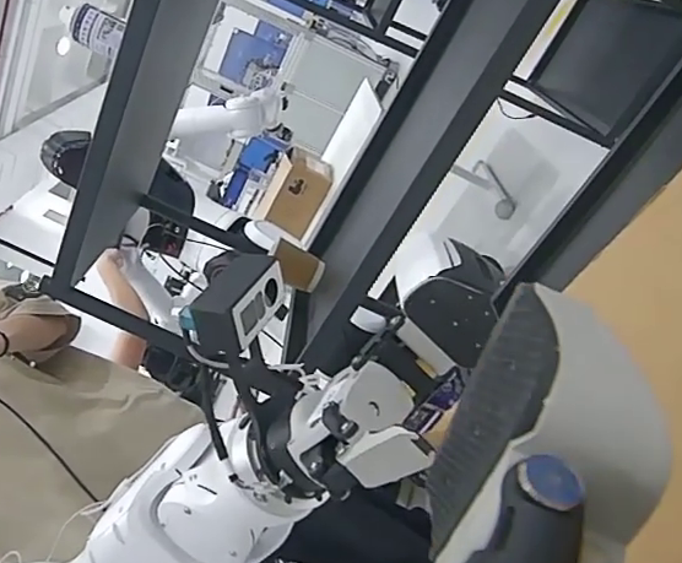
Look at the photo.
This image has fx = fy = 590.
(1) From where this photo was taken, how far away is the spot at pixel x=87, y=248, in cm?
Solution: 65.8cm
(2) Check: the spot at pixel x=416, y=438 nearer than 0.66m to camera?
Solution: yes
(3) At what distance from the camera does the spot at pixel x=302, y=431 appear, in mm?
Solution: 340mm
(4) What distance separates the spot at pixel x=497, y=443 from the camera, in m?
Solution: 0.088m
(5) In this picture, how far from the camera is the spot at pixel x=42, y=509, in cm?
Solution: 71.6cm
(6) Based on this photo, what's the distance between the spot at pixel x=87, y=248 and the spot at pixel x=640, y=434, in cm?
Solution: 66.5cm
